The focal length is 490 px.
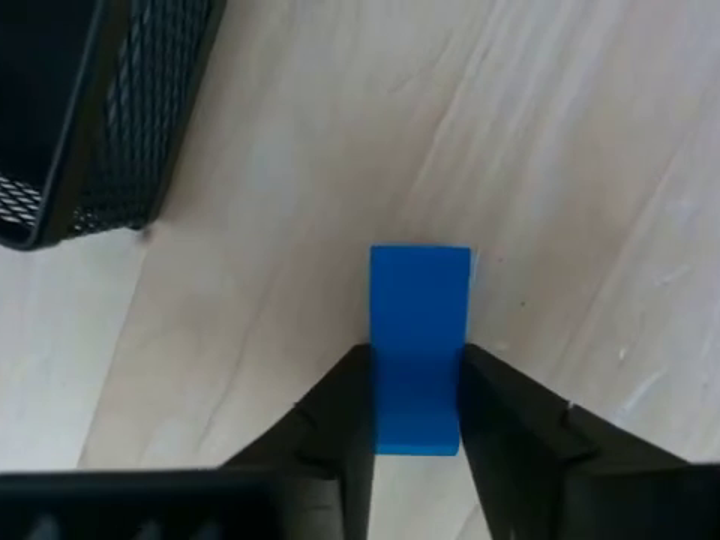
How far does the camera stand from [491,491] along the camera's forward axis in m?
0.081

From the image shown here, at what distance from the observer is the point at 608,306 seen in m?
0.099

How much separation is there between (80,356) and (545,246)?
0.334 ft

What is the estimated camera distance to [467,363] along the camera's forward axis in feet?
0.305

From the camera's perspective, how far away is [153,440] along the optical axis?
0.109 m

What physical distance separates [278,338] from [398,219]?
0.036m

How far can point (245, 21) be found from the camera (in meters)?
0.092

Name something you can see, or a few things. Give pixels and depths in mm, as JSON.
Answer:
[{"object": "small blue oblong block", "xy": [419, 302], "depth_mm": 97}]

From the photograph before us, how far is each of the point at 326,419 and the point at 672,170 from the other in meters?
0.082

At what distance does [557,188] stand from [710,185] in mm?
30

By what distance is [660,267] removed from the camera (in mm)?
97

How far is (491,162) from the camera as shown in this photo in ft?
0.312

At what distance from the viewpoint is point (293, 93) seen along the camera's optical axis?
0.094 meters

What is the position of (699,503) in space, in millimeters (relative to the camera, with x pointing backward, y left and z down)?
(-36, -26, 18)

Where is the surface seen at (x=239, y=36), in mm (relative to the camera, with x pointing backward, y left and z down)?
(-93, 23, -45)
